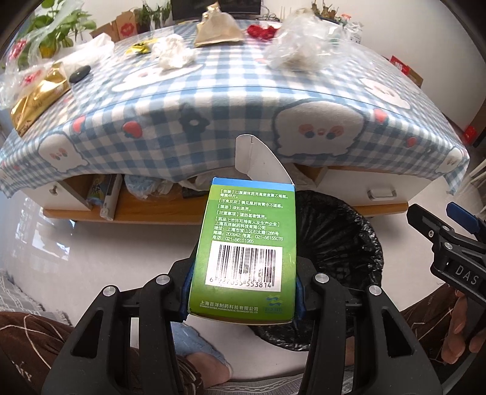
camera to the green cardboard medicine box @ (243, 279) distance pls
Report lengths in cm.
That's 7.6 cm.
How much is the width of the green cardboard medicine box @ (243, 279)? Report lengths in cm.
Around 4.5 cm across.
